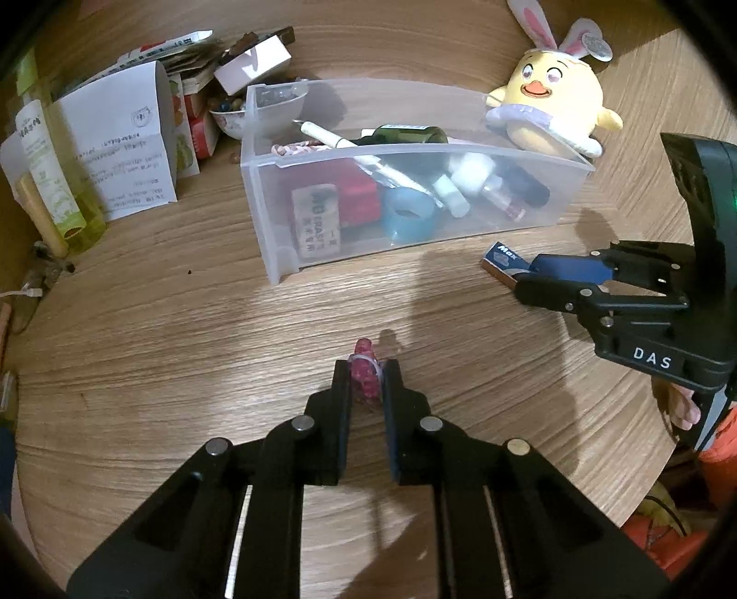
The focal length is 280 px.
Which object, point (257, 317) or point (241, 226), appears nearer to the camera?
point (257, 317)

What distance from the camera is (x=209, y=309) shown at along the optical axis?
14.2cm

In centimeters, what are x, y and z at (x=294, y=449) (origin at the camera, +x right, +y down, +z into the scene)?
(-2.0, 4.2, 6.9)

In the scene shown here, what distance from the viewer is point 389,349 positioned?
14.0cm

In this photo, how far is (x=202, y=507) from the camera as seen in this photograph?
43 mm

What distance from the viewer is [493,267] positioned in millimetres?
171

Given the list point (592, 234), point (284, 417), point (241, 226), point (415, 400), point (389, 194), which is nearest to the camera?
point (415, 400)

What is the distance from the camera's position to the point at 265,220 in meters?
0.117

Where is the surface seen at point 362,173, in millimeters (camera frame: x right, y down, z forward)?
(-2, -55, 118)

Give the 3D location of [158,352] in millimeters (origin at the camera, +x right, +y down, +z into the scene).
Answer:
(-116, 30, 123)

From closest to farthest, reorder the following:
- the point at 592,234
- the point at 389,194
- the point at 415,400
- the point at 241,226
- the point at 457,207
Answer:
the point at 415,400 → the point at 389,194 → the point at 457,207 → the point at 241,226 → the point at 592,234

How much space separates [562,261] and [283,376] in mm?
181

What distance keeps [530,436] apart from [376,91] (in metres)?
0.290

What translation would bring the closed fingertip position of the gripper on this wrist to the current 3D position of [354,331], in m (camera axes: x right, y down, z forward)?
(-0.006, -0.018, 0.014)

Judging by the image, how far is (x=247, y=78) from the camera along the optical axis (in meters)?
0.190

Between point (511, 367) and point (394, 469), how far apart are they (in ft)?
0.330

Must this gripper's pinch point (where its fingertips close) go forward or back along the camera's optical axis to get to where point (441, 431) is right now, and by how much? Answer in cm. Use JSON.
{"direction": "back", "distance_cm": 5.8}

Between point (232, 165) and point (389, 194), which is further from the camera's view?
point (232, 165)

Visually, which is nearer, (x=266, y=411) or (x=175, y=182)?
(x=266, y=411)

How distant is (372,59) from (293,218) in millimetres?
302

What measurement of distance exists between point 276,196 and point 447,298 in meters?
0.108

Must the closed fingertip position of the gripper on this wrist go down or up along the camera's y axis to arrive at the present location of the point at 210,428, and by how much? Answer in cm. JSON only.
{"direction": "down", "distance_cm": 2.6}

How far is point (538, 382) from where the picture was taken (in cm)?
13.3

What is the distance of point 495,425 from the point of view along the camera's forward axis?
0.119 m

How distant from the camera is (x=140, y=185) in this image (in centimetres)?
17.3

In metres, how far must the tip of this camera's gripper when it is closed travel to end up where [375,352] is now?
0.012

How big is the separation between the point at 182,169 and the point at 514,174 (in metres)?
0.285
